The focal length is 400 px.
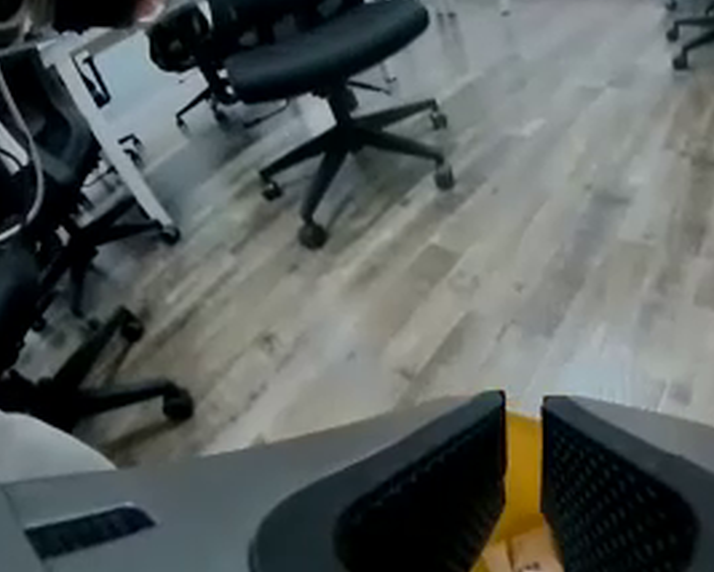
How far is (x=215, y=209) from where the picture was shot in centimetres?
154.0

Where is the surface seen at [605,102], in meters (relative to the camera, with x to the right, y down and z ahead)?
(0.784, -0.597, 1.059)

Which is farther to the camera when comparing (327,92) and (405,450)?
(327,92)

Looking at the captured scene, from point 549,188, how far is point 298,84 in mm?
645

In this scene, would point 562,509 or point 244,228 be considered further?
point 244,228

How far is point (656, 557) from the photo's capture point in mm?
58

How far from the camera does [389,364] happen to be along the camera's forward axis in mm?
790

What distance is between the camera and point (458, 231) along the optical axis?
3.099 ft

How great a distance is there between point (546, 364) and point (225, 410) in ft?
2.114

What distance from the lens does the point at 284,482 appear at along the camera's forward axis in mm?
76

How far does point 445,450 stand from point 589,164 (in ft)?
3.445

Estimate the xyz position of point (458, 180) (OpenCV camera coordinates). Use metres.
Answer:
(0.271, -0.291, 1.084)

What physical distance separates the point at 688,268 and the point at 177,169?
2.143 metres

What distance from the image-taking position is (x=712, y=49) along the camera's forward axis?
1.029 meters

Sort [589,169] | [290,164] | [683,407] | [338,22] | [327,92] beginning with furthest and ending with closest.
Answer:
[290,164] > [327,92] > [338,22] > [589,169] > [683,407]

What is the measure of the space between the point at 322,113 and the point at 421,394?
152.0 centimetres

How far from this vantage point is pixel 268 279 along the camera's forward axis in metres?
1.128

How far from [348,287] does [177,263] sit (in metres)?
0.696

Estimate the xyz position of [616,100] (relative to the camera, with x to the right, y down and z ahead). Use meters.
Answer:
(0.823, -0.608, 1.046)

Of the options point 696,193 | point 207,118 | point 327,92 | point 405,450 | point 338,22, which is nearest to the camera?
point 405,450

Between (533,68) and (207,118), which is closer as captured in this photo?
(533,68)

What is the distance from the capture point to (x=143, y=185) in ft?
4.662

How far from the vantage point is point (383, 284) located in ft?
3.073
